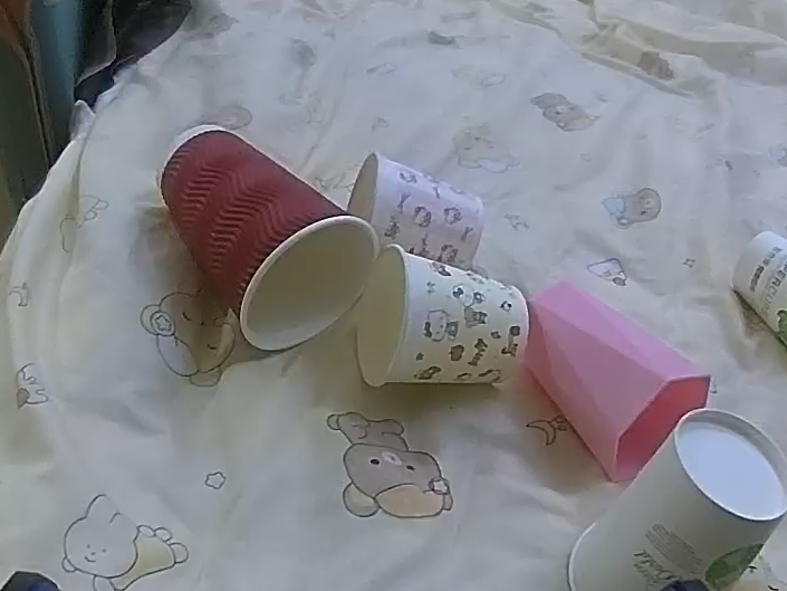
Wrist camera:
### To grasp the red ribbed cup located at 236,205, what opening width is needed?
~0.08 m

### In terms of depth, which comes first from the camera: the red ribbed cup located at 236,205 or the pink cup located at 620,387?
The pink cup

